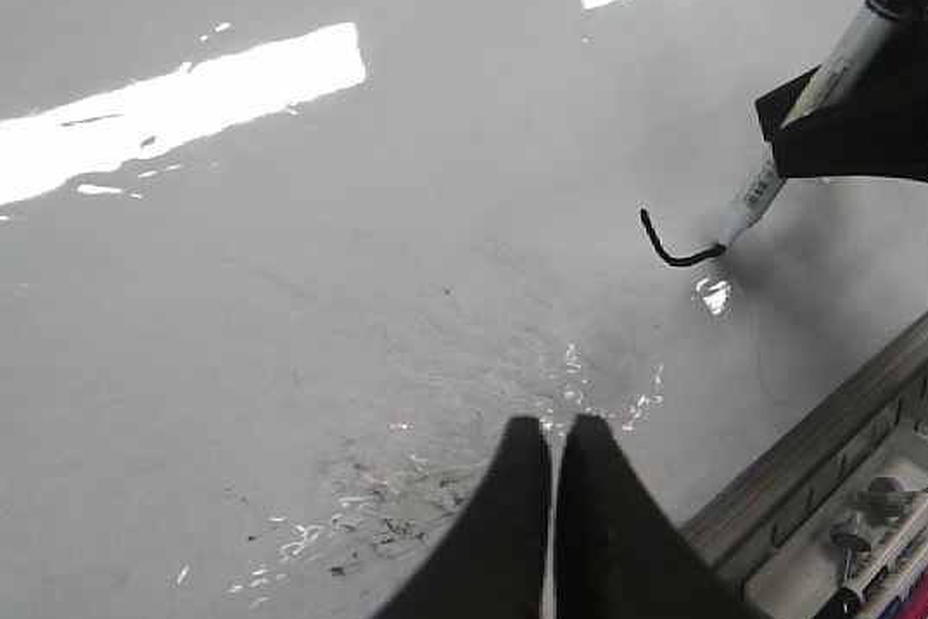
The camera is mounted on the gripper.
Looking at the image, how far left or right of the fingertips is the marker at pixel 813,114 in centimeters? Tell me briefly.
10.7 centimetres to the right or so.
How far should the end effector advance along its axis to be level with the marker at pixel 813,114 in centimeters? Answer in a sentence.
It's 23.6 centimetres.
